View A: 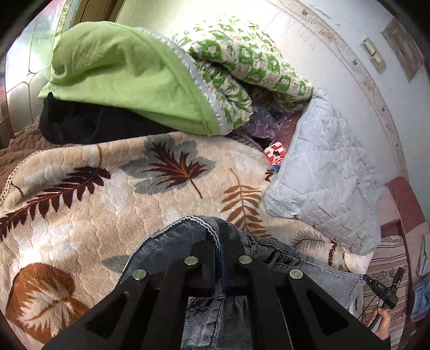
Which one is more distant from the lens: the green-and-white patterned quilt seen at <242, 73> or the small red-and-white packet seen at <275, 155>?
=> the small red-and-white packet
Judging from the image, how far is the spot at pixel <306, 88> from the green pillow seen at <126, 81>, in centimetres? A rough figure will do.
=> 43cm
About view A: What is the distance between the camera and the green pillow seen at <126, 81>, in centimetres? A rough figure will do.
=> 19cm
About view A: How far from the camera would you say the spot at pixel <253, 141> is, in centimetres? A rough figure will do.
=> 44cm
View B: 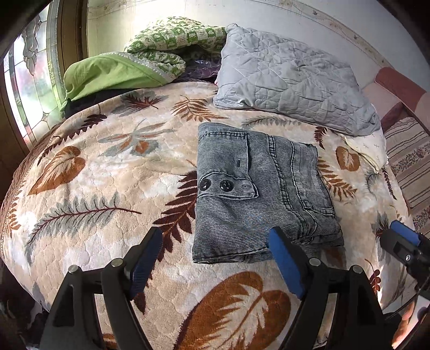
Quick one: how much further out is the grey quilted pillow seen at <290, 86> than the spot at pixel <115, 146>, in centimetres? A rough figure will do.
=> 10cm
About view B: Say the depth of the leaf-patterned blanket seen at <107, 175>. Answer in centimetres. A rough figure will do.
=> 23cm
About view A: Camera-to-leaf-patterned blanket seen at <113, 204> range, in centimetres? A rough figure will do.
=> 19cm
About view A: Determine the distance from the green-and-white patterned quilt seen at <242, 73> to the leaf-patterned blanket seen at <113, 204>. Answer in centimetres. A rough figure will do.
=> 33cm
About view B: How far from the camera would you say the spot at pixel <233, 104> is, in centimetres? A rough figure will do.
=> 45cm
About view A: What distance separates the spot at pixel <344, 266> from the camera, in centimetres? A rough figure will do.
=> 45cm
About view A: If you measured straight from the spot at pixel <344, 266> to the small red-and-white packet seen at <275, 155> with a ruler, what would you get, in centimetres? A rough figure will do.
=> 53cm
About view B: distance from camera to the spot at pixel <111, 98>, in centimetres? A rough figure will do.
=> 36cm
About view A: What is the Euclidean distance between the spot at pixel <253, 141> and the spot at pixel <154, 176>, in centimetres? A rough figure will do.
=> 30cm
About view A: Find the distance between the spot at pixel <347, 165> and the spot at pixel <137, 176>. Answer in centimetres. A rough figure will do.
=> 54cm
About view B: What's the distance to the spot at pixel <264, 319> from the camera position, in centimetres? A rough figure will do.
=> 14cm
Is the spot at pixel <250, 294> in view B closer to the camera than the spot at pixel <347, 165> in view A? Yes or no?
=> yes
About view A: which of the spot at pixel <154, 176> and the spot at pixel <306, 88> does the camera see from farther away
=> the spot at pixel <306, 88>
